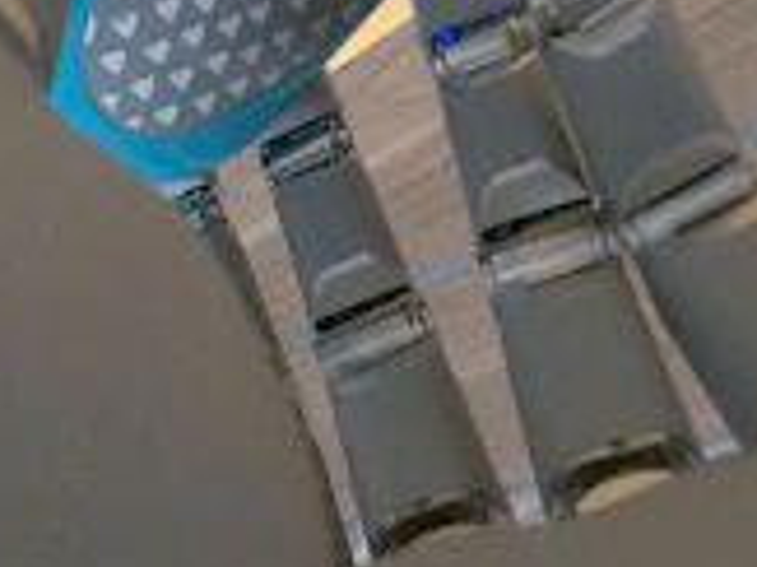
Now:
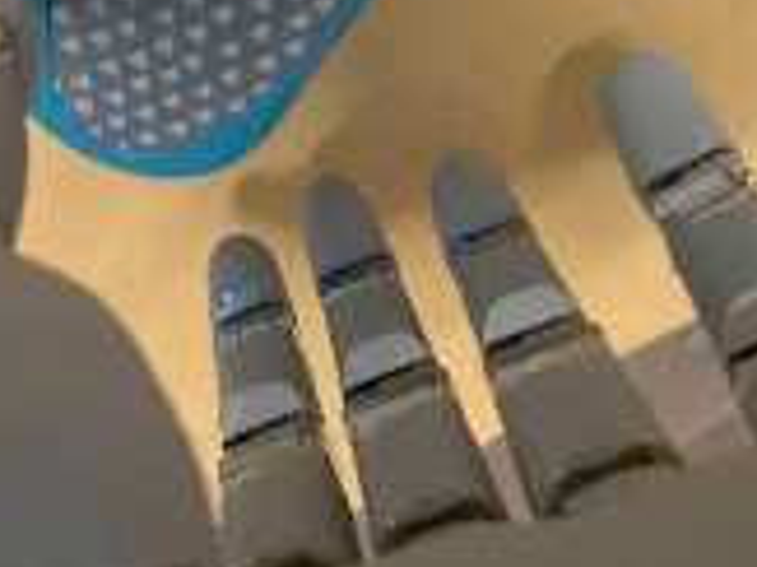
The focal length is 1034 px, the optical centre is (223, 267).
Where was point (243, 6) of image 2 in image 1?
moved
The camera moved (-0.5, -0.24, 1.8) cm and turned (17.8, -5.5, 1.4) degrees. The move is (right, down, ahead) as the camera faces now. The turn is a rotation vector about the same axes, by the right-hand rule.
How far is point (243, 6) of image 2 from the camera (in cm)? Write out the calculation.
In image 1: it moved, so can't triangulate
Depth by eye ~ 15.2 cm
